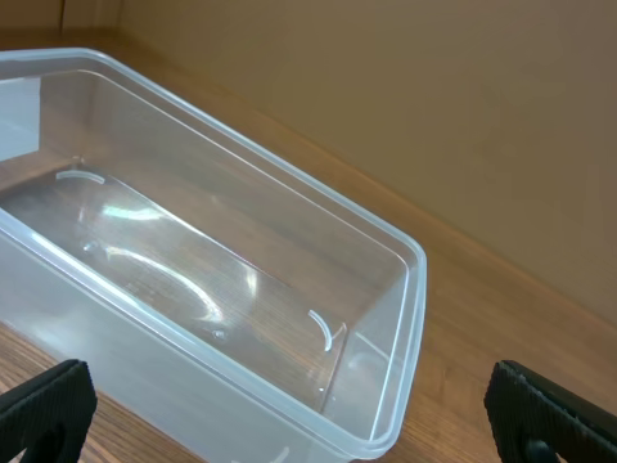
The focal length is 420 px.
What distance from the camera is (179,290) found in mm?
315

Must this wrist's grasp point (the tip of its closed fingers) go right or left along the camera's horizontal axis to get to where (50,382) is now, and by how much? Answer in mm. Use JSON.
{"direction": "left", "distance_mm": 45}

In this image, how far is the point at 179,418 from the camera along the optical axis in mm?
213

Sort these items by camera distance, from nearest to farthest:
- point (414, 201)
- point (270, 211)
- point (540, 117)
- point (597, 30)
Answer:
point (270, 211), point (597, 30), point (540, 117), point (414, 201)

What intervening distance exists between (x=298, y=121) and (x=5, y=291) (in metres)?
0.490

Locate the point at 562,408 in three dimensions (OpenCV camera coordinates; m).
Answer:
(0.043, 0.030, 0.072)

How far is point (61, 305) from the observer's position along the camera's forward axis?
19.9cm

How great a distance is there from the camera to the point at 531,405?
8.0cm

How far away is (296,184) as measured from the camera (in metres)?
0.331

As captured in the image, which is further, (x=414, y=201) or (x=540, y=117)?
(x=414, y=201)

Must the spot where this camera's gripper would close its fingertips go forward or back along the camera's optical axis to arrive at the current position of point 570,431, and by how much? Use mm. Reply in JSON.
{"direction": "back", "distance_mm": 26}

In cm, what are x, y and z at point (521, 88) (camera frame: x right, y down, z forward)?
(26.2, -17.7, 52.1)

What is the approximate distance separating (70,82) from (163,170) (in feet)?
0.336

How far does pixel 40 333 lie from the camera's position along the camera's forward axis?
0.226 m

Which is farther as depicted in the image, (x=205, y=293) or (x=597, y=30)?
(x=597, y=30)

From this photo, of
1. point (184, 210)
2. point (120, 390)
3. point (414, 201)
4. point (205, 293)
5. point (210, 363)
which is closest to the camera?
point (210, 363)

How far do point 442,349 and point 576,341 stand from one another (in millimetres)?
243

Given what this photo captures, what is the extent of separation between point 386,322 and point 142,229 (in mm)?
211

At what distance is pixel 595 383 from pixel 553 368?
6.1cm

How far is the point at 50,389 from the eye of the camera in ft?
0.254

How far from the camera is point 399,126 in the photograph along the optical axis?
590mm

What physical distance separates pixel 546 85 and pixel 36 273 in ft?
1.836

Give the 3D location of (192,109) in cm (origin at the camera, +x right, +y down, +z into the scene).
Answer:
(-9.6, -10.0, 33.9)

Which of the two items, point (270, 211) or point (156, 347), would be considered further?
point (270, 211)

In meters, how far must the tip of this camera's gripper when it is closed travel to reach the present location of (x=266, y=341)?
0.226

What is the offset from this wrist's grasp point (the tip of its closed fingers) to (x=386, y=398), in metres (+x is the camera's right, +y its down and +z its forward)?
(0.042, 0.047, 0.110)

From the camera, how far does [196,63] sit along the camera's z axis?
0.651 meters
